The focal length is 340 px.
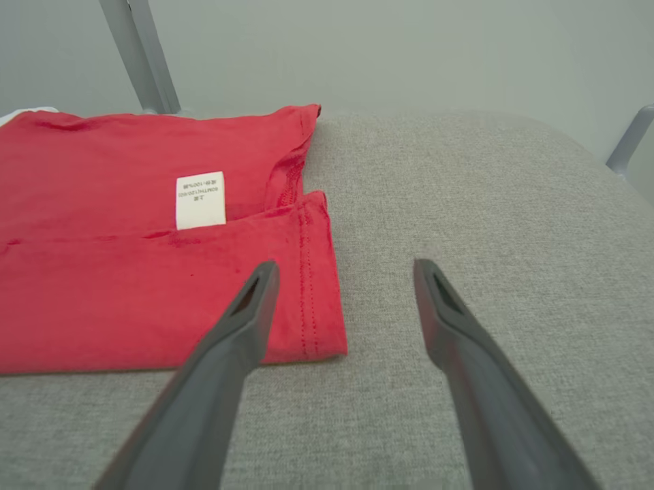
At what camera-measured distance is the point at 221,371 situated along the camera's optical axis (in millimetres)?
69

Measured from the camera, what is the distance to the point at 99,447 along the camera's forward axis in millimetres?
125

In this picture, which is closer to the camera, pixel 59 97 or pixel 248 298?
pixel 248 298

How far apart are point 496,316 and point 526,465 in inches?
5.08

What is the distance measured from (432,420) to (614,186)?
0.266 meters

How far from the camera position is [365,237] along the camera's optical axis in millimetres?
204

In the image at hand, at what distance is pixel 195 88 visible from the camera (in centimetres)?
60.9

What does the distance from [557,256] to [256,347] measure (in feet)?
0.644

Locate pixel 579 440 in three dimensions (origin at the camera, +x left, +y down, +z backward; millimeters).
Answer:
(-103, 80, -131)

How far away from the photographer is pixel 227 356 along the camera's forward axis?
7.2 centimetres

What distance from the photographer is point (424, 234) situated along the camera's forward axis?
0.207 meters

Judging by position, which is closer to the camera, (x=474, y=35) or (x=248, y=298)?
(x=248, y=298)

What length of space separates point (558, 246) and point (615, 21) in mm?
645

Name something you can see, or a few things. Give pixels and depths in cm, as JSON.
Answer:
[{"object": "pale plain wall", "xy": [442, 54], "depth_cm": 58.9}]

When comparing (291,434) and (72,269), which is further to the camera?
(72,269)

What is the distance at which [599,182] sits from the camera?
26.7 centimetres

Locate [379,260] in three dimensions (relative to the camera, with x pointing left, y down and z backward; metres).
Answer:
(-0.030, 0.009, -0.191)

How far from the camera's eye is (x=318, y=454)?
0.126 meters
